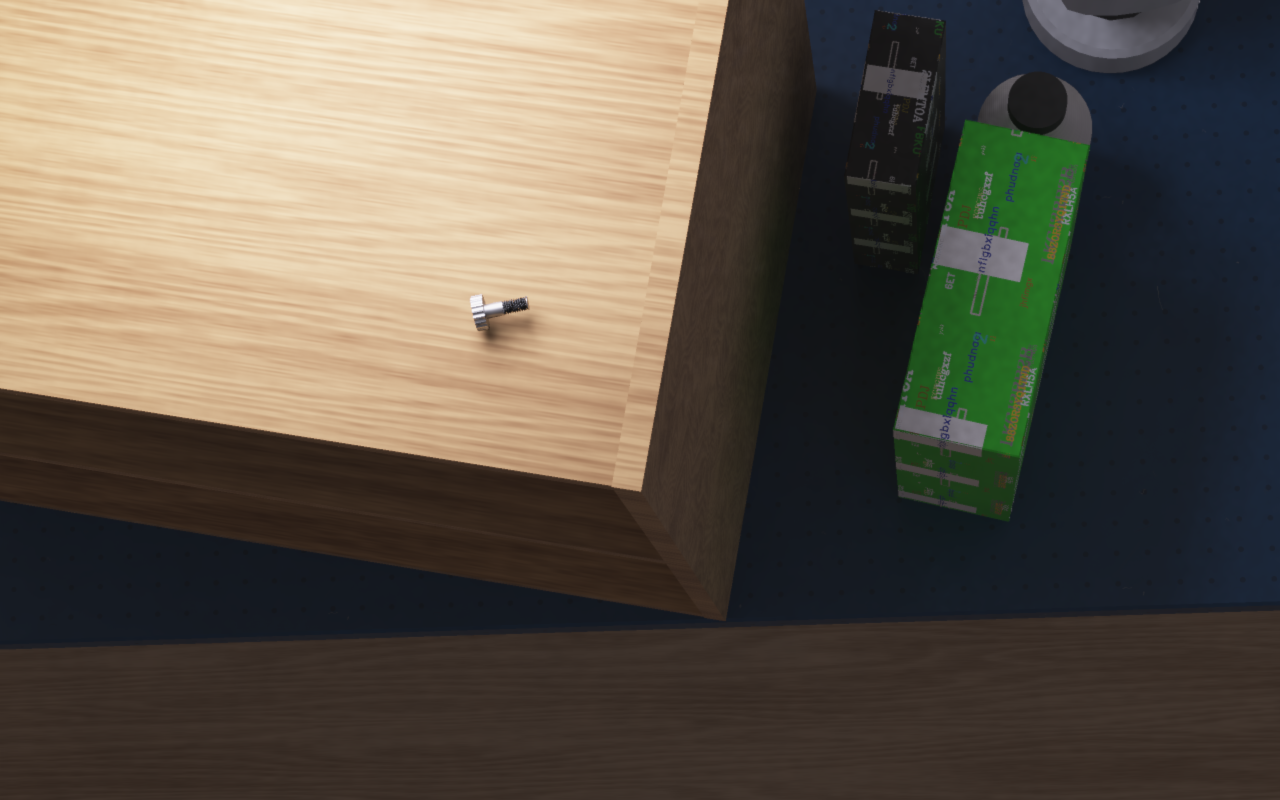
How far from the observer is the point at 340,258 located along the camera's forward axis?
3.762 ft

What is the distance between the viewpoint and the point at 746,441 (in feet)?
4.997

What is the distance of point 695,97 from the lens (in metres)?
1.144

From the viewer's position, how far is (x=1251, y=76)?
1592 millimetres

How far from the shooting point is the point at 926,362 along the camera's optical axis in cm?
136.6

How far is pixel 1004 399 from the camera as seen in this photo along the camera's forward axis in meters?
1.359

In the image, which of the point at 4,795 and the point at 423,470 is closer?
the point at 423,470

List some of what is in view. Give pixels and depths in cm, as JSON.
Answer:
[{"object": "box", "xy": [987, 318], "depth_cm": 136.7}]

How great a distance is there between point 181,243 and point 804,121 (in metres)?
0.510

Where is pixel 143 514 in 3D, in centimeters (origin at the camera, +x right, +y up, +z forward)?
(-28.2, -6.5, 159.8)

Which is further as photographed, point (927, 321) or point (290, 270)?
point (927, 321)

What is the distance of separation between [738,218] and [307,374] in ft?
0.859

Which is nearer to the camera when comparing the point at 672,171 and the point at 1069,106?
the point at 672,171

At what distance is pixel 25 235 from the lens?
1163mm

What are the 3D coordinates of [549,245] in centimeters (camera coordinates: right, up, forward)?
(-3.7, 6.2, 113.9)

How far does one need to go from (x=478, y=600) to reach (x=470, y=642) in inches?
28.44

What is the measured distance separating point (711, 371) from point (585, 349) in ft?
0.589

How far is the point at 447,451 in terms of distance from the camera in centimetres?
112.7
